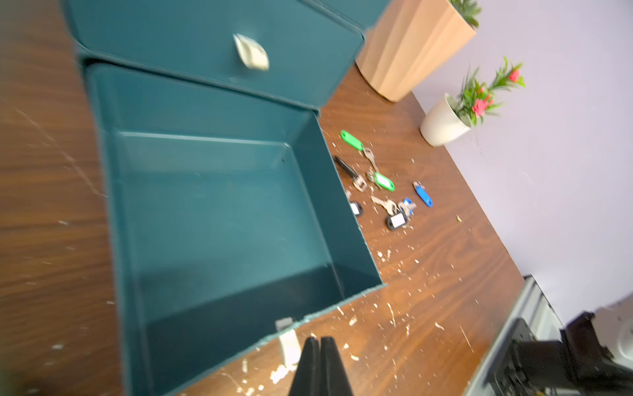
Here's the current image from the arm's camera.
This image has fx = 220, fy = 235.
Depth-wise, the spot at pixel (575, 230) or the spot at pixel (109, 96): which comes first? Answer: spot at pixel (109, 96)
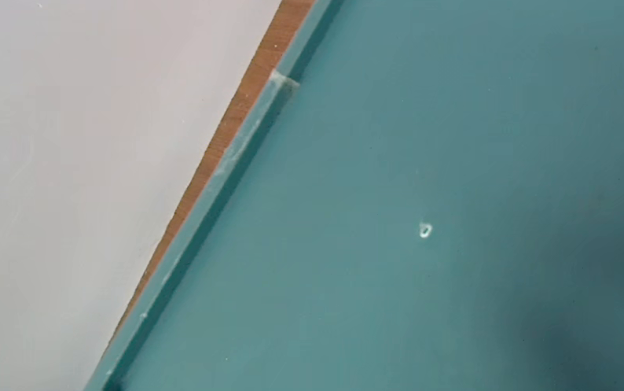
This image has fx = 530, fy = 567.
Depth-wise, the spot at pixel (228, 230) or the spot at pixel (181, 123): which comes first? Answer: spot at pixel (228, 230)
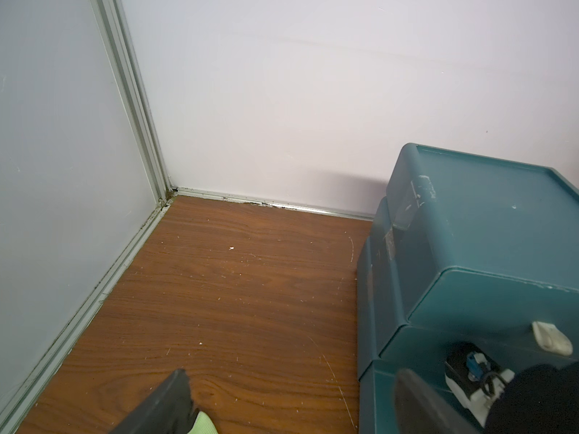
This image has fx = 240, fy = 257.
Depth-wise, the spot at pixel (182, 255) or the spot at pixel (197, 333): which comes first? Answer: spot at pixel (197, 333)
